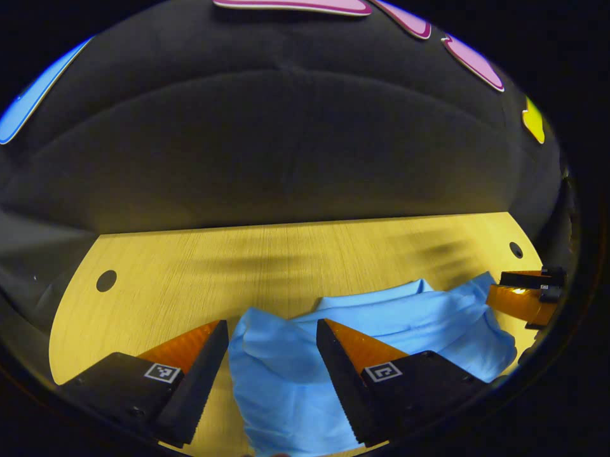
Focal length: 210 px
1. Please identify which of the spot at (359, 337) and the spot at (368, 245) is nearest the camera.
spot at (359, 337)
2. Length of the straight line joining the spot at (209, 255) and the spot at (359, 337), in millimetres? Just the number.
259
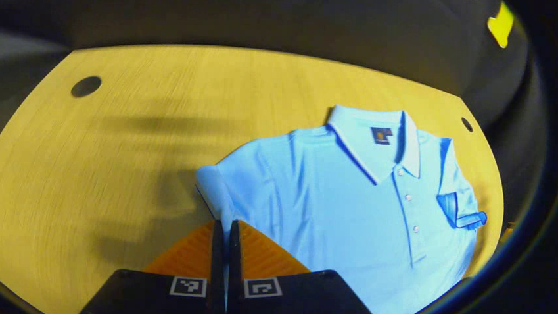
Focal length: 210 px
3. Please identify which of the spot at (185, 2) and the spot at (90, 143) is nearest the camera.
spot at (90, 143)
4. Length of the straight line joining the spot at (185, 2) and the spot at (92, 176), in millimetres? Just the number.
281
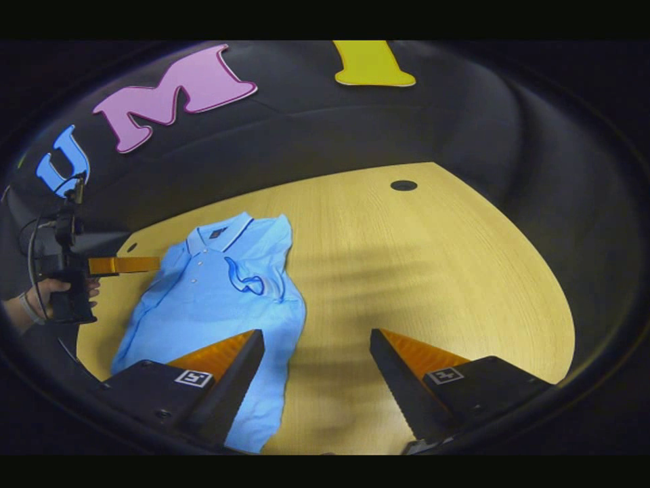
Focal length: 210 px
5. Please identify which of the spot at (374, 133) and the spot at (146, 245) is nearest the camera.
spot at (374, 133)
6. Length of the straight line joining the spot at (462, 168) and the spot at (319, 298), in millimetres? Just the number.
618
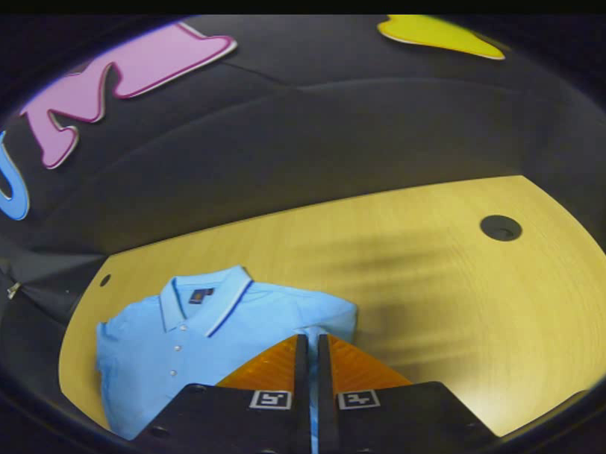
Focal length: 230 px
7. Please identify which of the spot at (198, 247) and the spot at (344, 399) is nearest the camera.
spot at (344, 399)
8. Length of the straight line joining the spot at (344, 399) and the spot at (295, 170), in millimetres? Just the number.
320
